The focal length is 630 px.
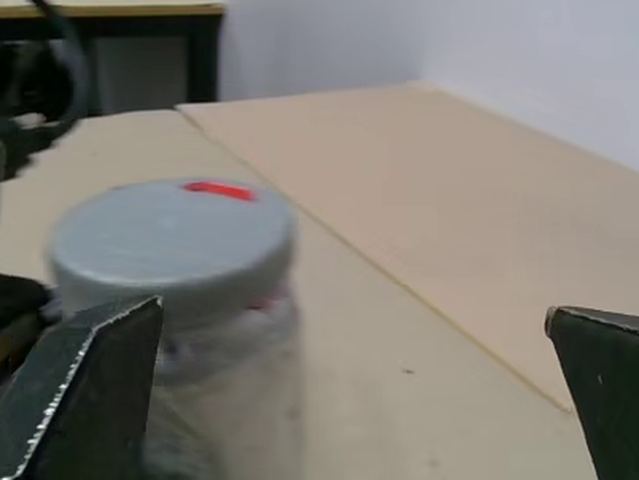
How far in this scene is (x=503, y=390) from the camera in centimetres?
34.9

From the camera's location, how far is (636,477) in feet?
0.257

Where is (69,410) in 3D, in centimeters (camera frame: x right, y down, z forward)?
(-2.6, 1.8, 6.3)

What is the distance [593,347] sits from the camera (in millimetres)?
89

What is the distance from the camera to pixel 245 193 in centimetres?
17.2

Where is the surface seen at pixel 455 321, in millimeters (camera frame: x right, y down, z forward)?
(87, 53, 404)

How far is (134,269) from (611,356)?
0.327 feet

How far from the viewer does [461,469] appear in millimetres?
292

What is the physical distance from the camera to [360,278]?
441 mm

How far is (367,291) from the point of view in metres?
0.427

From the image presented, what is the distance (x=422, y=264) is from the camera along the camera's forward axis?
465 mm

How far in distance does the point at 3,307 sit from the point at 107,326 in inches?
4.85

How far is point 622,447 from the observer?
0.268ft

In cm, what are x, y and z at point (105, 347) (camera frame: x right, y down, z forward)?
(-2.6, 1.3, 7.4)
